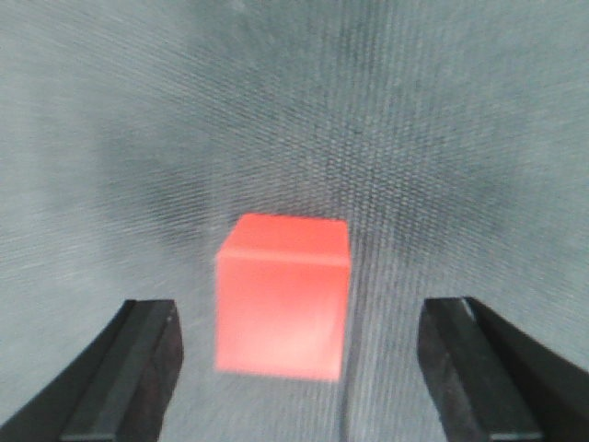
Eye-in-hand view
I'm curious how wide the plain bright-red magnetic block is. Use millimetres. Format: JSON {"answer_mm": 33}
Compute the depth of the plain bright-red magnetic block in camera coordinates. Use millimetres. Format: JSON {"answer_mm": 113}
